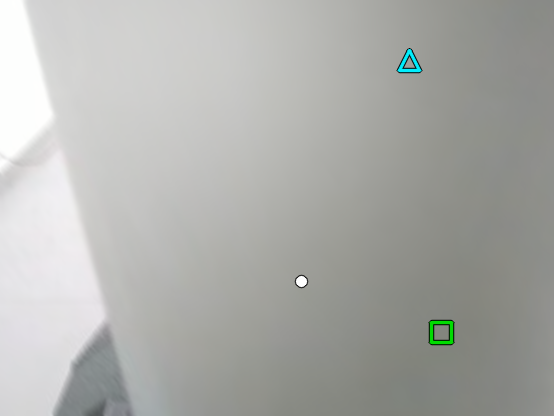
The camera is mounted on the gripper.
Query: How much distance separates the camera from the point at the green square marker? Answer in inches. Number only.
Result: 1.9
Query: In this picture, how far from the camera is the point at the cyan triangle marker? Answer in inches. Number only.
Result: 1.6
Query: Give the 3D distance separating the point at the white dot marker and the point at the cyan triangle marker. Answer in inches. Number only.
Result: 0.7
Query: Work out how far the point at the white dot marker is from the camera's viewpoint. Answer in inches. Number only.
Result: 1.8
